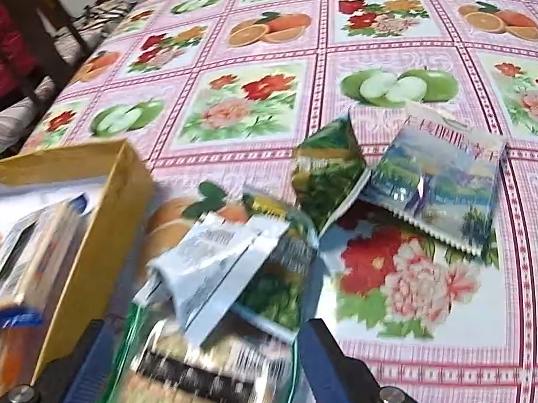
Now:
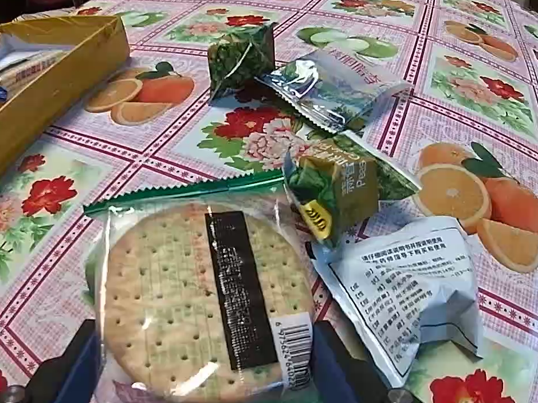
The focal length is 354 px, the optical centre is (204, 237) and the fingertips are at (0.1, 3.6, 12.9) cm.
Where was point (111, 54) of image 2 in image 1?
[134, 191]
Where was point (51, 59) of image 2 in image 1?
[67, 227]
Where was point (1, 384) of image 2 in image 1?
out of view
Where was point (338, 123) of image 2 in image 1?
[479, 237]
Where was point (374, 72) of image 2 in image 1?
[475, 140]
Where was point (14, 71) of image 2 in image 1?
[31, 265]
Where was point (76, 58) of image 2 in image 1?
[103, 221]
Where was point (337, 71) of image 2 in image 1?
[440, 153]
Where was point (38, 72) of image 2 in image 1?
[61, 256]
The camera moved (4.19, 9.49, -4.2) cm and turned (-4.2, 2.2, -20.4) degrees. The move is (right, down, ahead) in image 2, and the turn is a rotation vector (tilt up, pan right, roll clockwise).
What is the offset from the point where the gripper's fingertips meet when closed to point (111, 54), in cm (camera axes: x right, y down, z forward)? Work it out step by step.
Same point in image 1: (134, 191)
Lens distortion: too large to triangulate
Estimated depth ≈ 26.1 cm
Right of the camera ≈ -7.9 cm
Down from the camera ≈ -15.5 cm
From the fingertips = (right, down, depth) - fingertips = (-7.9, -15.5, 26.1) - (0.1, 3.6, 12.9) = (-8.0, -19.1, 13.2) cm
Between the fingers? no
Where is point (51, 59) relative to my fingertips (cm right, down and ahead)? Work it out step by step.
Same point in image 1: (67, 227)
Lens distortion: too large to triangulate
Estimated depth ≈ 25.7 cm
Right of the camera ≈ -13.2 cm
Down from the camera ≈ -15.4 cm
From the fingertips = (right, down, depth) - fingertips = (-13.2, -15.4, 25.7) - (0.1, 3.6, 12.9) = (-13.3, -19.0, 12.8) cm
Between the fingers? no
